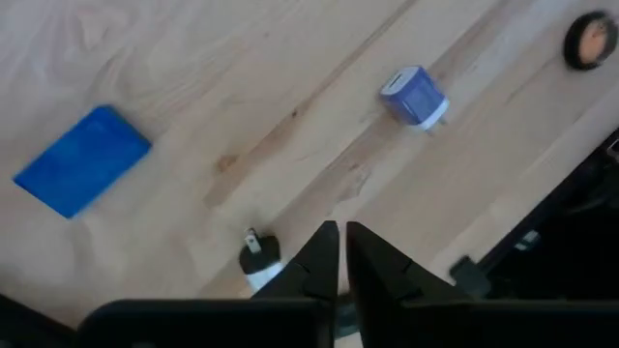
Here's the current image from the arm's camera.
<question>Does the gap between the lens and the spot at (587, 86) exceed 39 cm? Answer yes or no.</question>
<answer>No</answer>
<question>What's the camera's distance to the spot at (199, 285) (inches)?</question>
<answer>9.2</answer>
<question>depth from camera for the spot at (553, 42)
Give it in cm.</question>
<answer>24.9</answer>
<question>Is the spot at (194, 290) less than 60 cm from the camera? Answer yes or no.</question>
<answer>Yes</answer>
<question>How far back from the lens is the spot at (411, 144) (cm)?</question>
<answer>24.3</answer>
